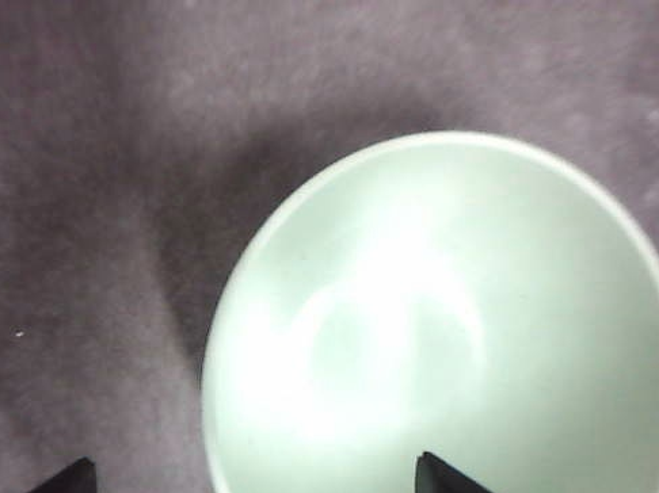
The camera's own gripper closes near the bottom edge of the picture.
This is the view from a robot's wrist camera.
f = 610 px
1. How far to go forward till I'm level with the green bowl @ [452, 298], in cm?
9 cm
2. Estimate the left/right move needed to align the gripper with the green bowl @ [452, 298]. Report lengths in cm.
Right 6 cm
